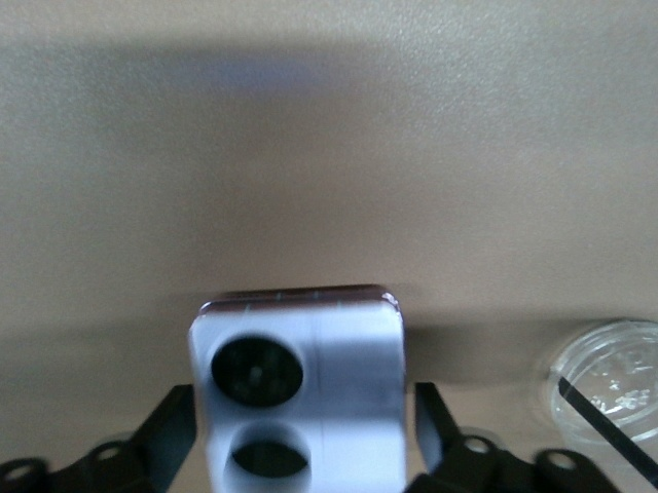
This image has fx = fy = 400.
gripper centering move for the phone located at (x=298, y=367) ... 0 cm to the left, then 2 cm up
